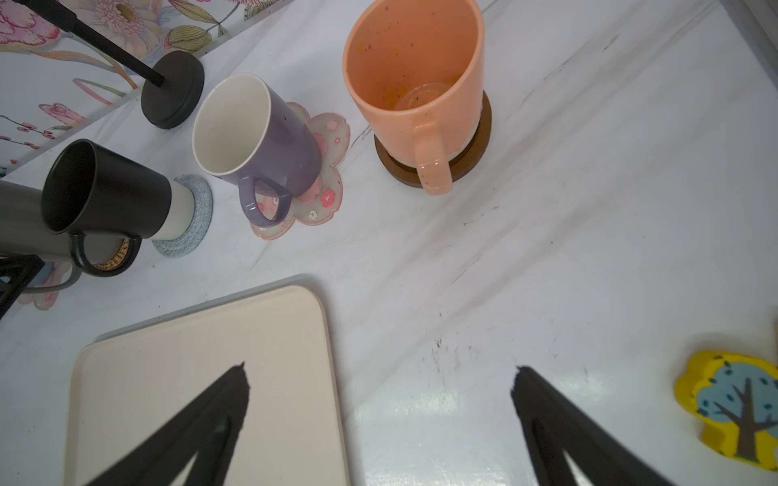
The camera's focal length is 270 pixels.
From the wrist camera, does the rattan coaster seen at (119, 258) show up left or right of the gripper?
Left.

Which direction, left or right, aligns the end effector with the orange cup seen at (414, 84)?
Right.

If the hand keeps moving straight where it points, how far until the fingertips are level with the rattan coaster seen at (119, 258)? (Unit: centimeters) Round it.
20 centimeters.

Tell me the along-axis distance from the gripper's tips to the brown disc seen at (475, 154). (Unit: centimeters) Round it.
17 centimeters.

How far forward is the orange cup seen at (414, 84), measured from the fingertips along where the gripper points? (Unit: centimeters) Round it.
22 centimeters.

